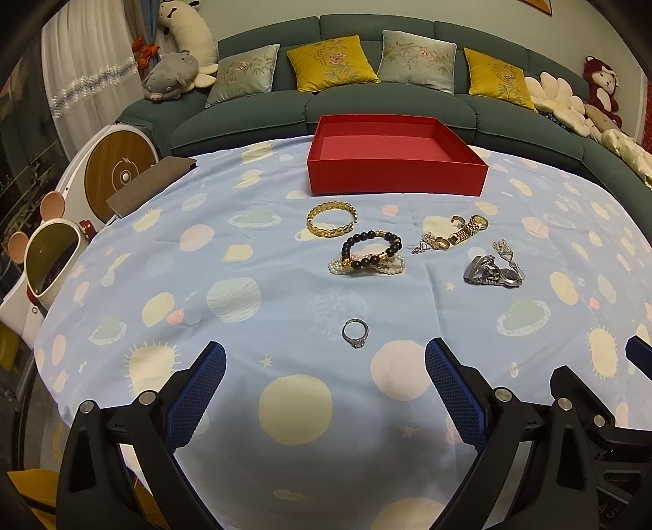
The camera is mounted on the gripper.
<question>Which is farther from the spot the photo was taken from, pixel [245, 65] or the gold watch at [469, 228]?</question>
<answer>pixel [245, 65]</answer>
<question>Checking: how far is the blue patterned tablecloth at [285, 285] from my camera right now? Give it in millimeters. Leave out the unit.</question>
<answer>224</answer>
<question>what depth is the teal sofa at [367, 102] at
Give it in millimeters. Leave out the unit.</question>
<answer>818</answer>
<question>Hey, which is nearer the camera, the brown pouch at [151, 184] or the silver watch at [493, 272]?</question>
<answer>silver watch</answer>
<question>Let me know the depth of pixel [531, 371]. Give it in millimeters. Leave out the unit.</question>
<answer>143</answer>
<question>I need to know: is pixel [521, 329] nearer the camera than pixel [515, 275] is?</question>
<answer>yes</answer>
<question>What depth does the camera see pixel [262, 210] at? Give it in millimeters. Leave out the unit.</question>
<answer>311</answer>
<question>In this image, which is closer: pixel [421, 185] or pixel [143, 197]?</question>
<answer>pixel [421, 185]</answer>
